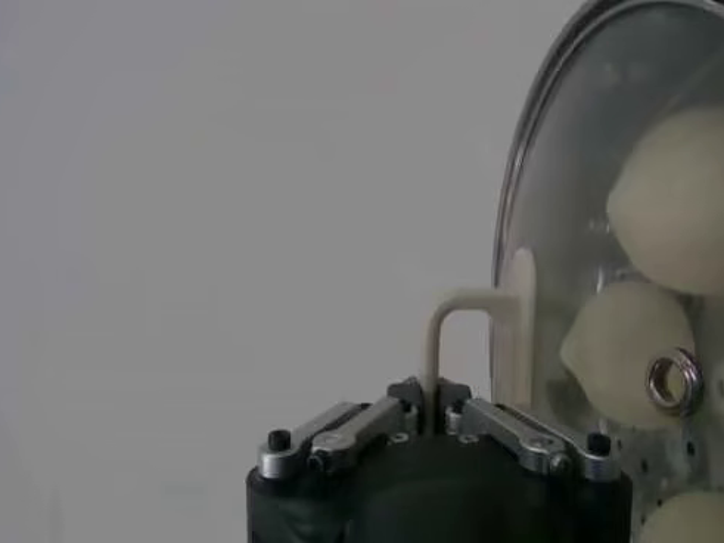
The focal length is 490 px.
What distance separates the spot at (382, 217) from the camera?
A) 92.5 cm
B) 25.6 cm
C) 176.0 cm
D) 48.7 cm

D) 48.7 cm

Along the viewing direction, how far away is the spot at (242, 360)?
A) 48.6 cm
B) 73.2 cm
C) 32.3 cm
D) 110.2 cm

A) 48.6 cm

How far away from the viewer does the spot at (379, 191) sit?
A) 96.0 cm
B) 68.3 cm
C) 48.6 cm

C) 48.6 cm

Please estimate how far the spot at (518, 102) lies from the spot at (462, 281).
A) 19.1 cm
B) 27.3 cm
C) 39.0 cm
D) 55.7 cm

A) 19.1 cm

